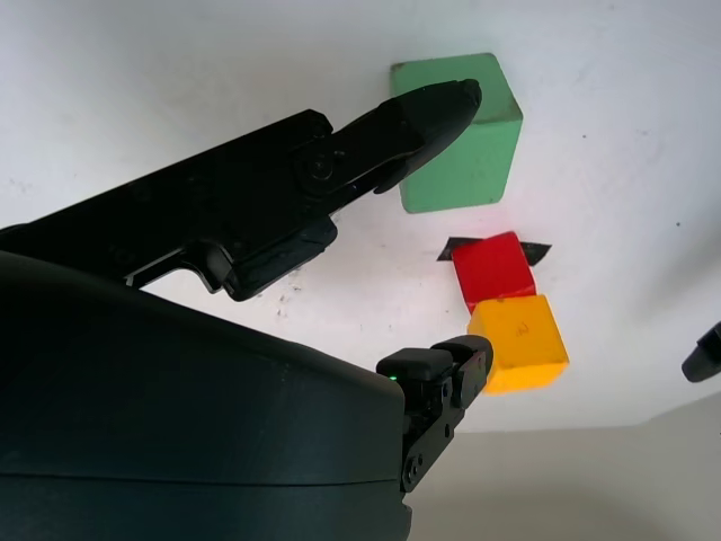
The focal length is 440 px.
If I'm looking through this camera, how far away is the surface at (362,258)? approx. 319 millimetres
If I'm looking through this camera, how far away is the surface at (356,301)? approx. 368 millimetres
If I'm looking through this camera, how far away is the surface at (365,81)? approx. 200 millimetres
